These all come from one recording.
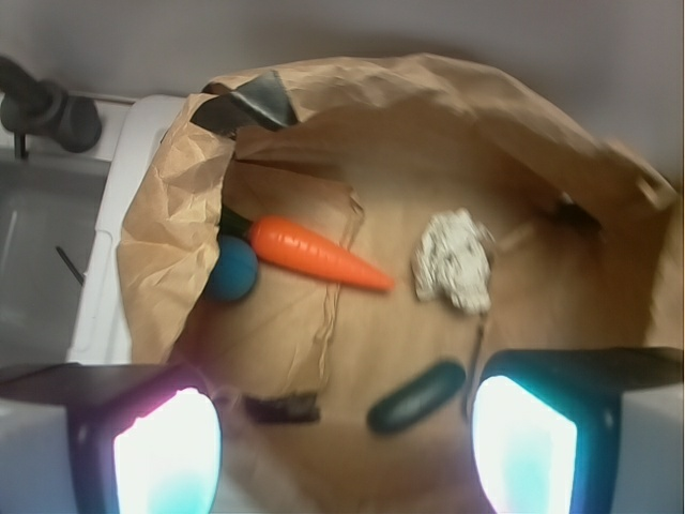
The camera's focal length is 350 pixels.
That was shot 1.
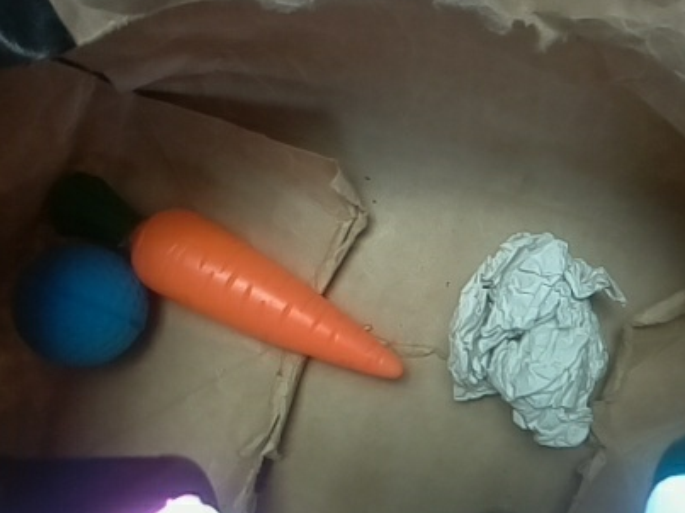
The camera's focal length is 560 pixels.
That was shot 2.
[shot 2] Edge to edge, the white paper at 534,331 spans 49 millimeters.
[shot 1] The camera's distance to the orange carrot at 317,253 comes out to 219 millimeters.
